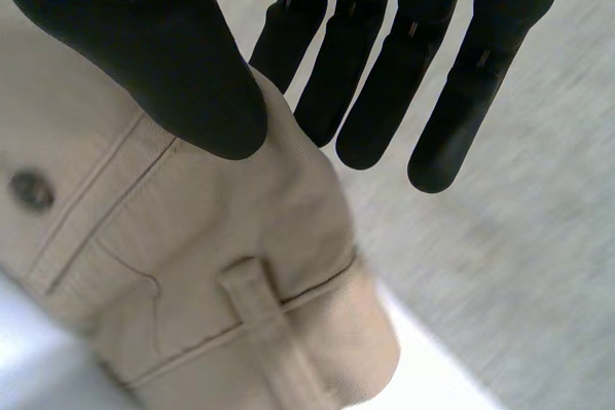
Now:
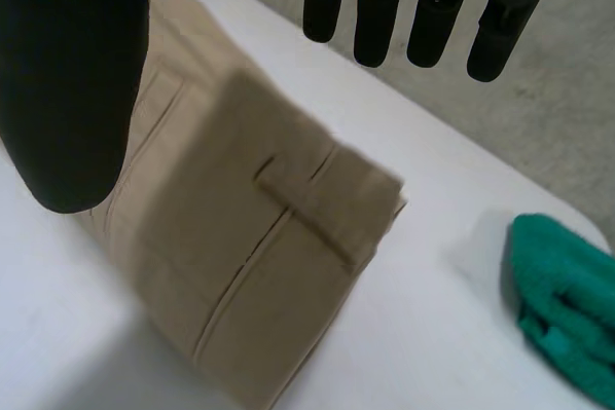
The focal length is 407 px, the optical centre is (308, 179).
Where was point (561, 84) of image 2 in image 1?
[509, 264]
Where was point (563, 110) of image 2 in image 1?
[508, 294]
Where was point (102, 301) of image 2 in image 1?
out of view
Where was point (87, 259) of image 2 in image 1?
out of view
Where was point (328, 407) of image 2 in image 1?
out of view
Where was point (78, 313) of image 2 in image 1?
out of view
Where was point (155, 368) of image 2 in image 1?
out of view
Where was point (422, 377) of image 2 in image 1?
out of view
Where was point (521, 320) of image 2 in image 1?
out of view
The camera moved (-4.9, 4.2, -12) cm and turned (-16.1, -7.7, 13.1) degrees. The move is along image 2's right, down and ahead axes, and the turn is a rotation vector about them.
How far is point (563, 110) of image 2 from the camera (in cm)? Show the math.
Match in image 1: (508, 294)
Lens distortion: small
With the camera's turn undone = (508, 294) rotated by (16.1, 7.7, -13.1) degrees = (584, 125)
Parallax in x = 584 - 563 = 21 px
Pixels from centre = 584 - 308 = 276 px
Depth = (focal length * move right - pixels from centre * move ahead) / parallax = (407 * (-4.9) - 276 * (-12)) / 21 = (-1994.3 - (-3312)) / 21 = 1317.7 / 21 = 62.7 cm
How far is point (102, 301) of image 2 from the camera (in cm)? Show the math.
Match in image 1: out of view, so can't triangulate
Estimated depth ~ 20.7 cm
